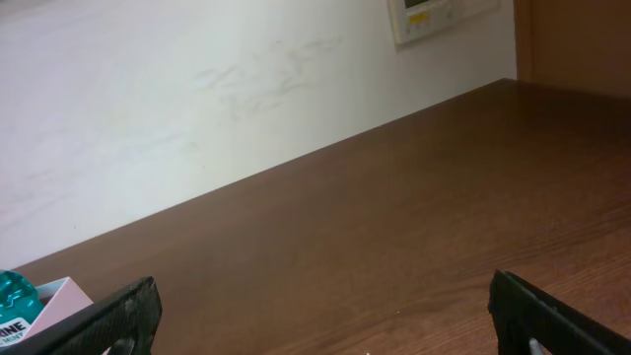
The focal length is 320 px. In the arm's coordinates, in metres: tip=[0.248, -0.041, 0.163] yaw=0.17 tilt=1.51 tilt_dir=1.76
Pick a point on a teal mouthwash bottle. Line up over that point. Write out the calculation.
Teal mouthwash bottle: at (21, 305)
Where the gripper would land: below the image
Gap right in the image: about -0.285 m
Gap up in the image: about 0.118 m
Image right, in the arm's axes = (cos(yaw), sin(yaw)) = (cos(0.17), sin(0.17)) = (0.986, 0.169)
Image up, in the arm's axes = (-sin(yaw), cos(yaw)) = (-0.169, 0.986)
Move = gap right * image right + gap up * image up = -0.285 * (0.986, 0.169) + 0.118 * (-0.169, 0.986) = (-0.301, 0.068) m
Goal = tip + move = (0.248, -0.041) + (-0.301, 0.068) = (-0.053, 0.027) m
Length of the move = sqrt((-0.301)^2 + 0.068^2) = 0.309 m
Lined up already (within 0.02 m)? 0.309 >= 0.02, so no
